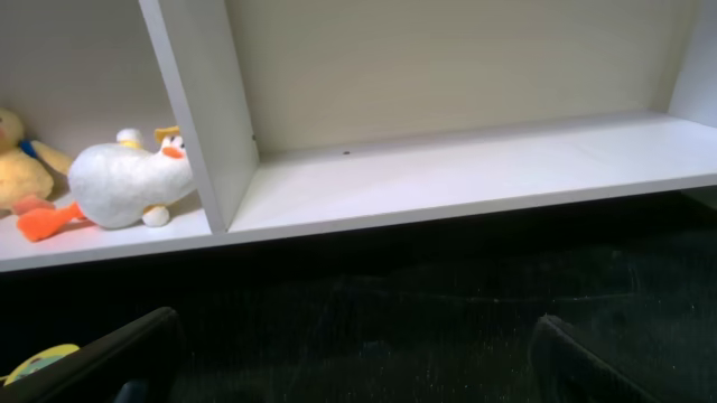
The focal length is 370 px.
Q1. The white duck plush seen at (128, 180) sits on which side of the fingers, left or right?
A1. The answer is left.

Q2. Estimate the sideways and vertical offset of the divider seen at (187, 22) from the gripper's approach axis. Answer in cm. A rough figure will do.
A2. The in-plane displacement from the gripper axis to the divider seen at (187, 22) amounts to 14 centimetres to the left and 6 centimetres up.

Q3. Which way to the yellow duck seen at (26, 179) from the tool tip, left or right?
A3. Easy: left.

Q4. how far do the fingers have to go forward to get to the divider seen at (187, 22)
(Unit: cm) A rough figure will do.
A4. Close to 24 centimetres.

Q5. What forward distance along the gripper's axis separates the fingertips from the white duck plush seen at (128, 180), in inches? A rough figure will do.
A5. Looks like 8 inches.

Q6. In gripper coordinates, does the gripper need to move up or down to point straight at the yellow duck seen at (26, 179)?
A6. In the gripper's own frame, pointing straight at the yellow duck seen at (26, 179) requires the gripper to move down.

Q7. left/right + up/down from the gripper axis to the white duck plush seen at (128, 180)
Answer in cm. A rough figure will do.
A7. The gripper should go 20 centimetres to the left and 6 centimetres down.

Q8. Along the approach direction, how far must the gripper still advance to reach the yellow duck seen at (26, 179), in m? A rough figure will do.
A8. 0.27 metres along the approach axis.

